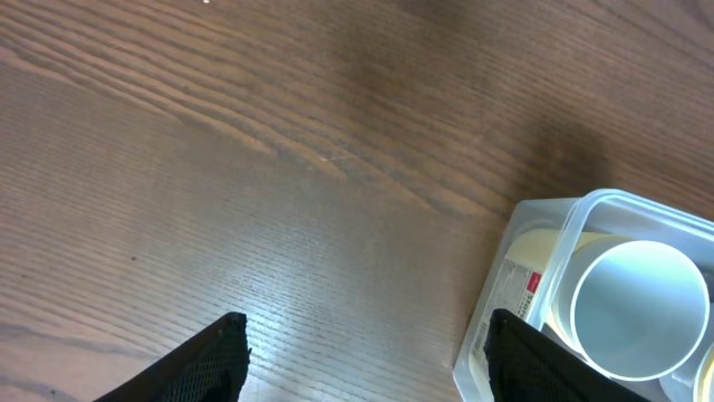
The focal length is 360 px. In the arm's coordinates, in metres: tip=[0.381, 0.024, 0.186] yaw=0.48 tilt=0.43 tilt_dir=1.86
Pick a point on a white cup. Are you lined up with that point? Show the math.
White cup: at (630, 305)
Spot straight below the gripper: (336, 236)
Error right in the image ≈ 0.186 m
Error up in the image ≈ -0.034 m
Image right, in the arm's axes = (cos(yaw), sin(yaw)) = (cos(0.48), sin(0.48)) = (0.887, 0.462)
Image up, in the arm's axes = (-sin(yaw), cos(yaw)) = (-0.462, 0.887)
Move = error right * image right + error up * image up = 0.186 * (0.887, 0.462) + (-0.034) * (-0.462, 0.887) = (0.181, 0.056) m
Target = tip + move = (0.381, 0.024) + (0.181, 0.056) = (0.562, 0.080) m
Length of the move = sqrt(0.181^2 + 0.056^2) = 0.189 m
Lined up (within 0.02 m)? 0.189 >= 0.02, so no
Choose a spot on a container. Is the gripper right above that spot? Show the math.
Container: at (610, 212)
Spot straight below the gripper: (336, 236)
Error right in the image ≈ 0.160 m
Error up in the image ≈ 0.026 m
Image right, in the arm's axes = (cos(yaw), sin(yaw)) = (cos(0.48), sin(0.48)) = (0.887, 0.462)
Image up, in the arm's axes = (-sin(yaw), cos(yaw)) = (-0.462, 0.887)
Move = error right * image right + error up * image up = 0.160 * (0.887, 0.462) + 0.026 * (-0.462, 0.887) = (0.130, 0.097) m
Target = tip + move = (0.381, 0.024) + (0.130, 0.097) = (0.511, 0.121) m
Length of the move = sqrt(0.130^2 + 0.097^2) = 0.162 m
Lined up (within 0.02 m)? 0.162 >= 0.02, so no
